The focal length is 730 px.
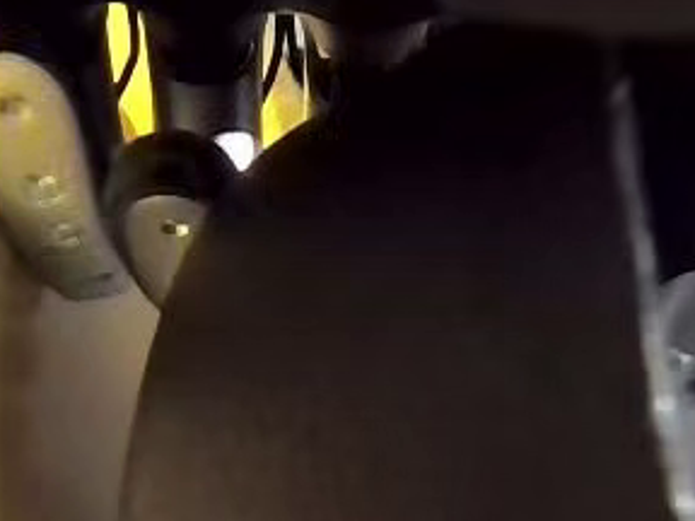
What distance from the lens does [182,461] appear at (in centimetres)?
7.6

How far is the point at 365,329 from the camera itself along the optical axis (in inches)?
2.70

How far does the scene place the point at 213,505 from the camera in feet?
0.24

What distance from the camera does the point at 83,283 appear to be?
121mm

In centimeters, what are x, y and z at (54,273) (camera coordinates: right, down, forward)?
(-4.7, 0.3, 12.0)

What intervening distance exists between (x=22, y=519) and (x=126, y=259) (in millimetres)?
41

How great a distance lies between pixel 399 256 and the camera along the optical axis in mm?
69

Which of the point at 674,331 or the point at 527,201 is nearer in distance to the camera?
the point at 527,201

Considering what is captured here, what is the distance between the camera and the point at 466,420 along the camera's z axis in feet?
0.20

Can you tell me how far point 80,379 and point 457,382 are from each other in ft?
0.26

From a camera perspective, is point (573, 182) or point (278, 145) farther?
point (278, 145)

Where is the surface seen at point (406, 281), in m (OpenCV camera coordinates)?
(0.005, 0.002, 0.068)

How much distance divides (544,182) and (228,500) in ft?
0.14

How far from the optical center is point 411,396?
2.53 inches

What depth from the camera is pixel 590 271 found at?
2.36 inches

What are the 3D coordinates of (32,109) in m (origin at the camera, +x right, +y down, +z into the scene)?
(-0.039, -0.018, 0.095)

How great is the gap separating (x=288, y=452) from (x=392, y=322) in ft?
0.06

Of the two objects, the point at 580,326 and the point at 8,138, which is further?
the point at 8,138

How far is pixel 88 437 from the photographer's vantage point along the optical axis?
118mm

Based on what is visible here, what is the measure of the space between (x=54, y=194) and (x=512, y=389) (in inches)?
2.94

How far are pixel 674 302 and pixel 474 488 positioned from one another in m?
0.04
